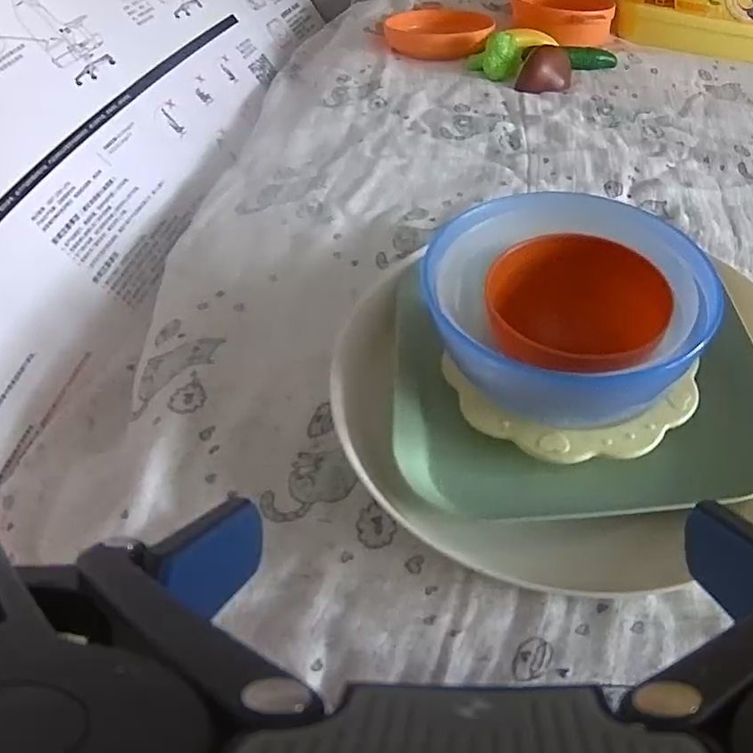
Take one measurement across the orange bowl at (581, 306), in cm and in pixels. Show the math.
Actual size: about 6.6 cm
Edge pixels: (485, 302), (673, 302)
Apparent size = 673 - 485 = 188 px
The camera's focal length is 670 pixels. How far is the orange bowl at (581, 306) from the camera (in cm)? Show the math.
Depth = focal length * actual size / apparent size = 670 * 6.6 / 188 = 23.5 cm
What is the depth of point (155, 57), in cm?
40.6
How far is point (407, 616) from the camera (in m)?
0.19
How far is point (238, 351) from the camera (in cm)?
27.5
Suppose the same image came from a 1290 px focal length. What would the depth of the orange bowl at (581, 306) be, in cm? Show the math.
Depth = focal length * actual size / apparent size = 1290 * 6.6 / 188 = 45.3 cm
